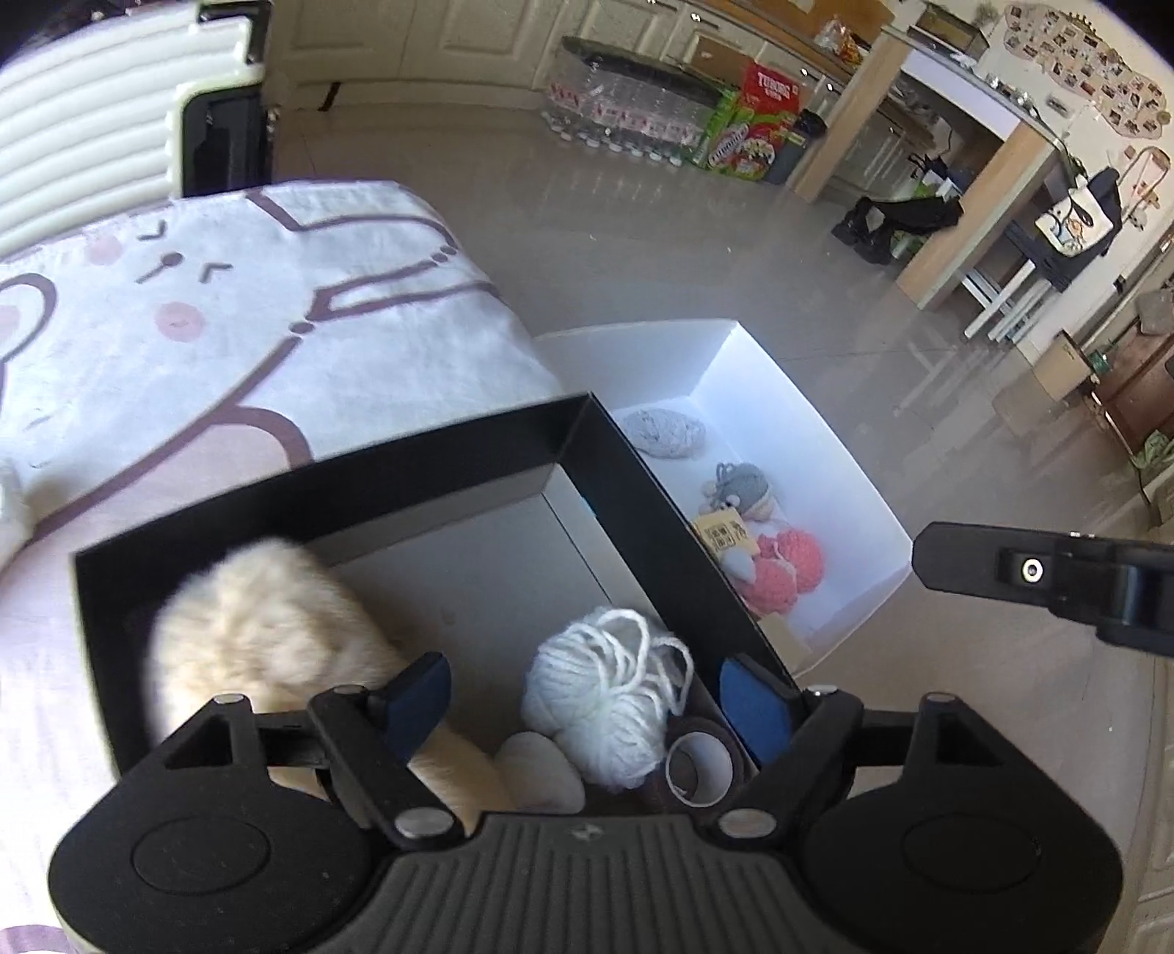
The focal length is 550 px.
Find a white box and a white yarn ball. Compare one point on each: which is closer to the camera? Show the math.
White box: pixel (711, 372), depth ≈ 58.5 cm
White yarn ball: pixel (605, 684), depth ≈ 17.2 cm
Compare the depths: 17.2 < 58.5
Answer: white yarn ball
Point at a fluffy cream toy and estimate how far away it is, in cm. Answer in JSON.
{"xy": [266, 627], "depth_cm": 12.4}
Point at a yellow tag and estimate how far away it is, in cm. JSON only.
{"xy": [723, 531], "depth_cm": 49.6}
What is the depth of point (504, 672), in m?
0.21
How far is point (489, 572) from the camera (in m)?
0.23
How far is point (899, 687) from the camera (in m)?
0.51
